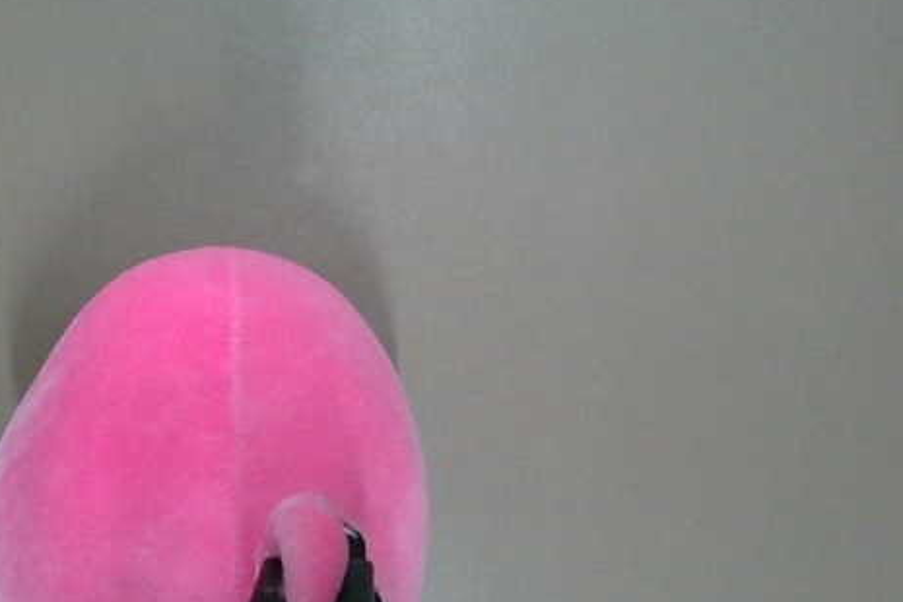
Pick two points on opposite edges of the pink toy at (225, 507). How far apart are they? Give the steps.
Real size: about 12.2 cm
Edge pixels: (18, 407), (418, 601)
Size in pixels = sqrt((418 - 18)^2 + (601 - 407)^2) = 445 px
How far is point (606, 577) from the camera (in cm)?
34.7
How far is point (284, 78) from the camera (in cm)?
29.0
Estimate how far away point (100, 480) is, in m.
0.182
